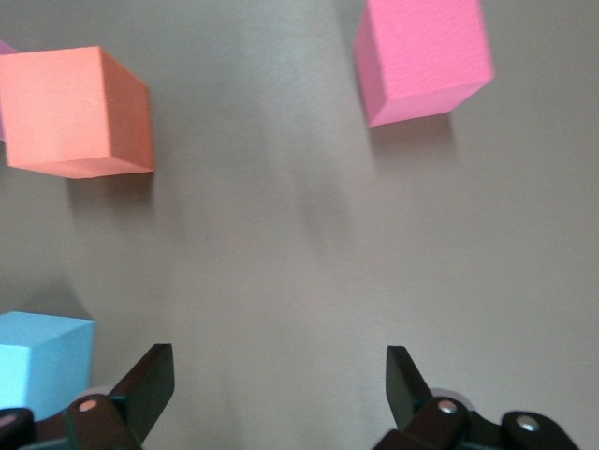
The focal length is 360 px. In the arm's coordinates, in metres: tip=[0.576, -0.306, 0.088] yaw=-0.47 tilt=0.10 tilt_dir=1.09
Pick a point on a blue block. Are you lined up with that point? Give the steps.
Blue block: pixel (44, 349)
Spot straight below the gripper: (288, 318)
Error right in the picture ≈ -0.144 m
Error up in the picture ≈ -0.006 m
Picture right, in the arm's axes = (cos(yaw), sin(yaw)) = (cos(-0.47), sin(-0.47)) = (0.892, -0.453)
Picture up, in the arm's axes = (-sin(yaw), cos(yaw)) = (0.453, 0.892)
Move = error right × picture right + error up × picture up = -0.144 × (0.892, -0.453) + (-0.006) × (0.453, 0.892) = (-0.131, 0.060) m
Goal = tip + move = (0.576, -0.306) + (-0.131, 0.060) = (0.445, -0.246) m
Length of the move = √((-0.131)² + 0.060²) = 0.144 m
Lined up (within 0.02 m)? 0.144 ≥ 0.02, so no
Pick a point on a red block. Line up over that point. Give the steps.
Red block: pixel (76, 110)
Spot straight below the gripper: (288, 318)
Error right in the picture ≈ -0.114 m
Error up in the picture ≈ 0.131 m
Picture right, in the arm's axes = (cos(yaw), sin(yaw)) = (cos(-0.47), sin(-0.47)) = (0.892, -0.453)
Picture up, in the arm's axes = (-sin(yaw), cos(yaw)) = (0.453, 0.892)
Move = error right × picture right + error up × picture up = -0.114 × (0.892, -0.453) + 0.131 × (0.453, 0.892) = (-0.042, 0.168) m
Goal = tip + move = (0.576, -0.306) + (-0.042, 0.168) = (0.534, -0.138) m
Length of the move = √((-0.042)² + 0.168²) = 0.173 m
Lined up before the move (within 0.02 m)? 0.173 ≥ 0.02, so no
